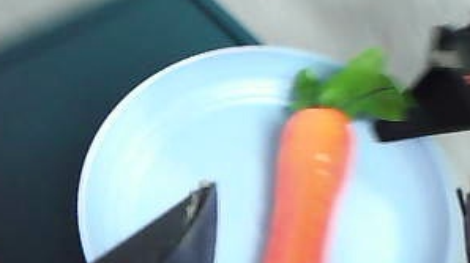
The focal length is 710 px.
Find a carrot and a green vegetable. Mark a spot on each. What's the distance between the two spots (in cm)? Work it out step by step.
Carrot: pixel (319, 140), depth: about 43.6 cm
Green vegetable: pixel (360, 88), depth: about 45.5 cm
Gap in the image plane: about 4.0 cm
Depth gap = 45.5 - 43.6 = 1.9 cm
Straight-line distance = sqrt(gap in the image plane^2 + depth gap^2) = sqrt(4.0^2 + 1.9^2) = 4.4 cm
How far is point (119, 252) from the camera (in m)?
0.102
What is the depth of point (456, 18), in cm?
63.7
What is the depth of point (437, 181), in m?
0.456
